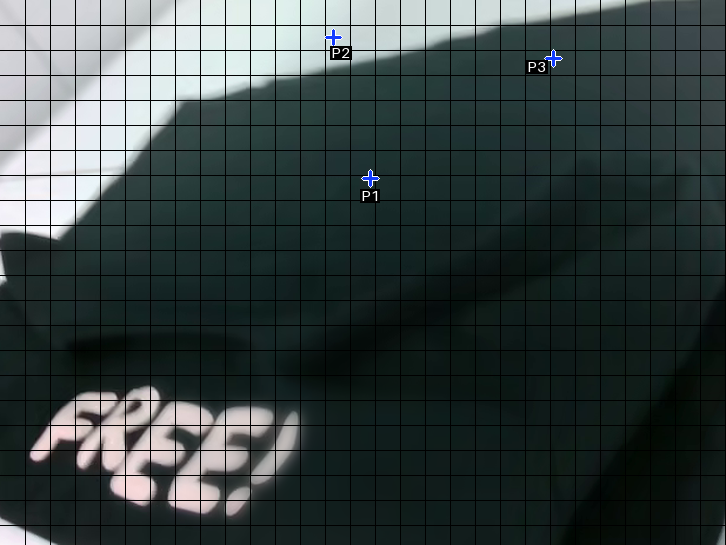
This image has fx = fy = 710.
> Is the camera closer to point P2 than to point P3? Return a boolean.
False
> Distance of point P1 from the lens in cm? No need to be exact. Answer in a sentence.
The distance from the camera to point P1 is 45 centimeters.
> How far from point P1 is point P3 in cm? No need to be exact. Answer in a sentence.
Point P1 lies at a distance from point P3 of about 15 centimeters.
